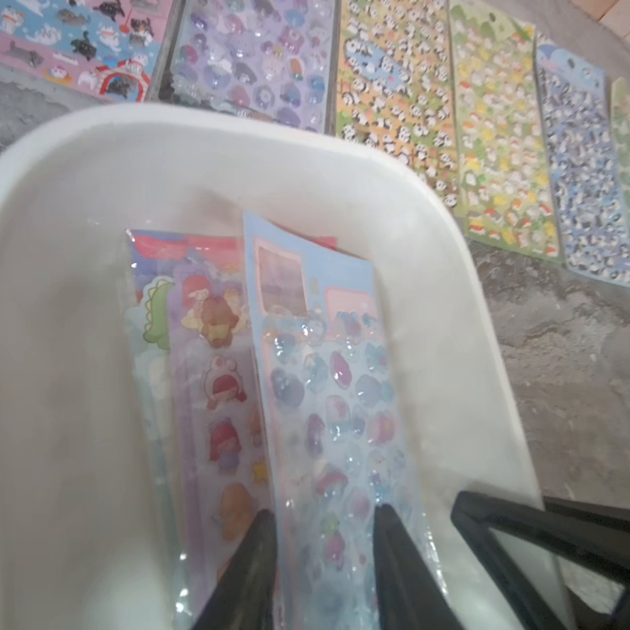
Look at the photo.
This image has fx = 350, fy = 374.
1. left/right + up/down from the tool axis to the green dinosaur @ (154, 318)
Left by 6.4 cm / up by 2.9 cm
2. Specify the displacement of the fingertips to the blue sheet @ (322, 381), resolved along the gripper's left-right, up-down and forward-back axes.
Left by 0.1 cm / up by 0.1 cm / forward by 5.8 cm
3. Given the gripper's current pointing direction, how far ahead of the fingertips is the green dinosaur @ (154, 318)?
5.6 cm
4. Which way should I jog the tool to line it up with the purple sheet @ (212, 355), left or right?
Left
5. How far ahead of your fingertips is the purple sheet @ (212, 355), counting only the way the gripper faces?
5.5 cm
